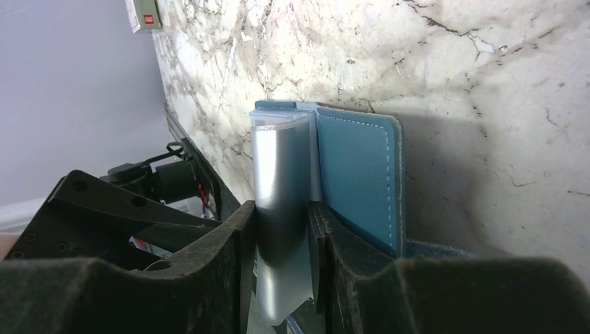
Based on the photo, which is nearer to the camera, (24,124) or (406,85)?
(406,85)

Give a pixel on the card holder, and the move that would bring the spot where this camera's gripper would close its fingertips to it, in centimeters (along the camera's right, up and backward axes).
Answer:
(358, 173), offset (2.9, 1.7, 4.0)

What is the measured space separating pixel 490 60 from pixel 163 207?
173 mm

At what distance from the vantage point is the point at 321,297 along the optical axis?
100mm

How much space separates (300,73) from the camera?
0.524ft

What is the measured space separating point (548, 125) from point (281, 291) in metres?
0.12

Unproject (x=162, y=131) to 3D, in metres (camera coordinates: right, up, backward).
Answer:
(-0.321, 0.088, -0.715)

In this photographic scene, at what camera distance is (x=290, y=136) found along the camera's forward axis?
12.6cm

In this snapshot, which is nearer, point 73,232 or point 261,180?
point 261,180

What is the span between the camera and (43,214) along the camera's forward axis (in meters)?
0.16

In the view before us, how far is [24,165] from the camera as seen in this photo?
60.4 cm

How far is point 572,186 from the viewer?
70mm

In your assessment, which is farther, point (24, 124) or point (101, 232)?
point (24, 124)

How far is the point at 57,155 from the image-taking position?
626mm

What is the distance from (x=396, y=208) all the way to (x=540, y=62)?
0.05 metres

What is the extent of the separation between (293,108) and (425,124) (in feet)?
0.24

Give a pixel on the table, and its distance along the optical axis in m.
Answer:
(486, 83), 0.080 m

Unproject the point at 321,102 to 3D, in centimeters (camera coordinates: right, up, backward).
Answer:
(1.2, 3.3, -15.0)

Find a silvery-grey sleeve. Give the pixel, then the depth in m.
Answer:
[278, 160], 0.127 m

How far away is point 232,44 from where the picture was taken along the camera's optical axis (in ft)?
0.76
